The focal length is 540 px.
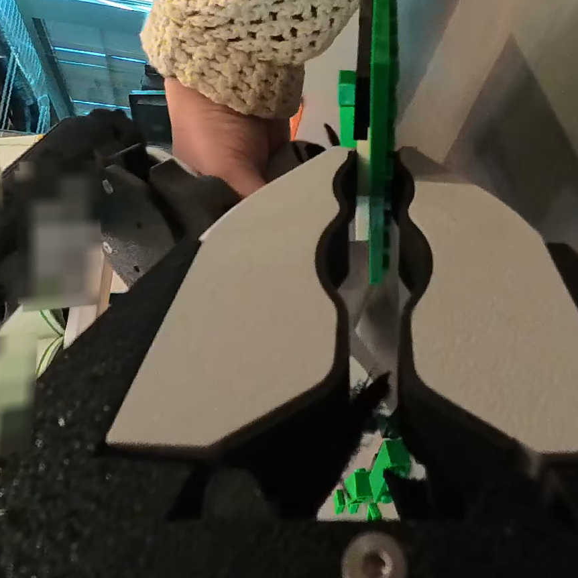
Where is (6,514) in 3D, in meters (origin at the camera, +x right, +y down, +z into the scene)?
(-0.028, 0.022, 0.067)

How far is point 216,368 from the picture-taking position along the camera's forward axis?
7.8 centimetres

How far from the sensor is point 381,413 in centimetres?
21.8

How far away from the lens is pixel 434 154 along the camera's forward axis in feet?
0.617

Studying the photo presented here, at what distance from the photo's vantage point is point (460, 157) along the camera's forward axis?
16.9cm

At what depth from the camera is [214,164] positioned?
0.228m

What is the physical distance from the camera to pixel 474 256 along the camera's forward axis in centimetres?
8.9

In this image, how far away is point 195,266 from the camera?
9.4 cm

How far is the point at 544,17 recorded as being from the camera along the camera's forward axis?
0.122 m

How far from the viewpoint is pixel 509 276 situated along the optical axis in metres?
0.085

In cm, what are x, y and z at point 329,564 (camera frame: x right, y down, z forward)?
(0.4, 2.4, 5.5)
